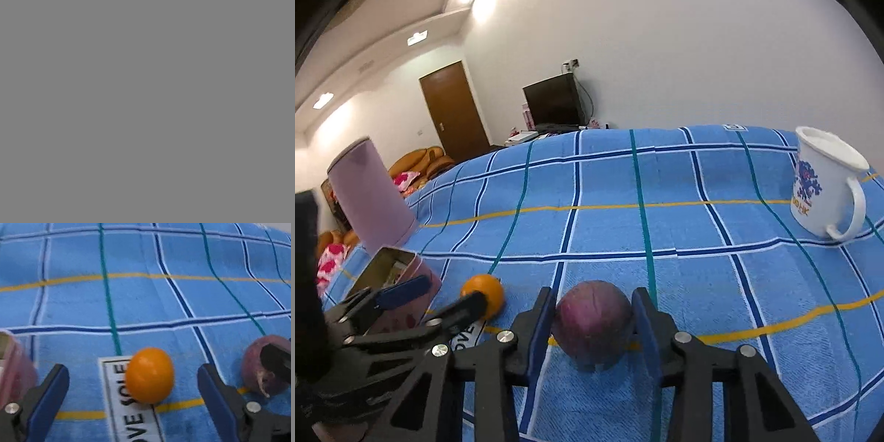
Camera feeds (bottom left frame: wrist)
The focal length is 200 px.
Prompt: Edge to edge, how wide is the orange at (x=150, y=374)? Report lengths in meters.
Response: 0.033 meters

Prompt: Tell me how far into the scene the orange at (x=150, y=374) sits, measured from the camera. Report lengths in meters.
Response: 0.124 meters

